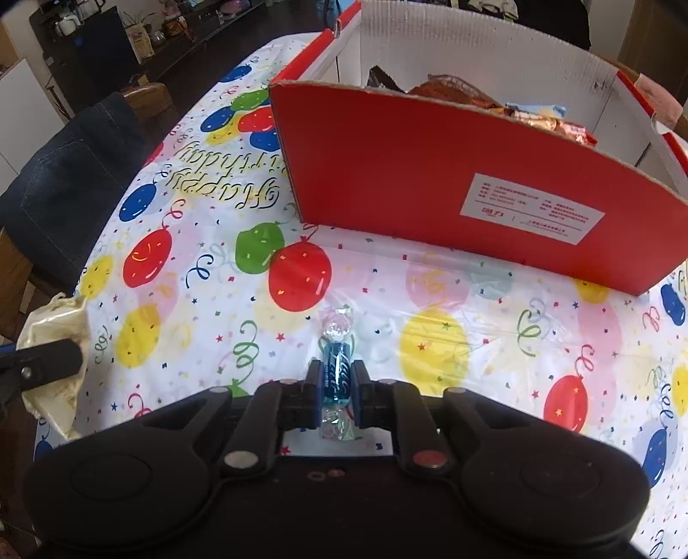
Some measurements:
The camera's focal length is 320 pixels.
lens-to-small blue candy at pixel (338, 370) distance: 14.1 centimeters
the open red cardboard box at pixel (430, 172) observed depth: 14.5 centimeters
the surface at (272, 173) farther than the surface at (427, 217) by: 6.3 centimeters
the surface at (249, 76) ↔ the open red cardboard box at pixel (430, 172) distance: 33.5 centimeters
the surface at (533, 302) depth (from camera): 18.0 centimeters
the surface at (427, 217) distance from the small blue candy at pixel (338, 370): 10.2 centimeters
